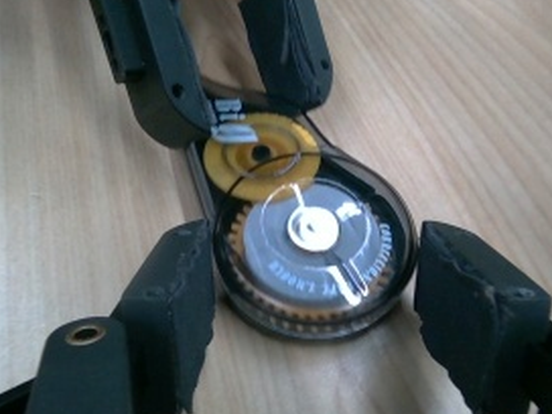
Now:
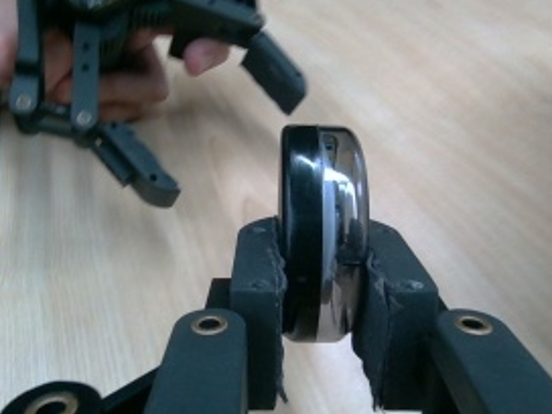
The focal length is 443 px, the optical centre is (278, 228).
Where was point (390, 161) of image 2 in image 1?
[413, 18]
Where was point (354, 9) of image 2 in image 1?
out of view
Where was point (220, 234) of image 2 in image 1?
hidden
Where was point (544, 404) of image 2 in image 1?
on the gripper
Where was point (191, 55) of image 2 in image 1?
out of view
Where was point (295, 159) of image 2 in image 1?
moved
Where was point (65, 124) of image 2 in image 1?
moved
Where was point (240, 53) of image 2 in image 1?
out of view
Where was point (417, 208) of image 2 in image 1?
[439, 80]
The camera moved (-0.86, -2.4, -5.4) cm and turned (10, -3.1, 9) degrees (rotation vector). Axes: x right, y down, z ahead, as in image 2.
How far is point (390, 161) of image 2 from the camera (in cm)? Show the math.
Same point in image 1: (413, 18)
Lens distortion: small
Without the rotation = (413, 18) rotated by (-10, 3.1, -9) degrees = (402, 85)
Parallax in y = 85 - 161 = -76 px
Pixels from centre = 85 - 228 = -143 px
Depth = (focal length * move down - pixels from centre * move ahead) / parallax = (443 * (-2.4) - (-143) * (-5.4)) / (-76) = (-1063.2 - 772.2) / (-76) = -1835.4 / (-76) = 24.2 cm
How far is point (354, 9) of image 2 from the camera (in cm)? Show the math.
Same point in image 1: out of view, so can't triangulate
Depth by eye: about 37.3 cm
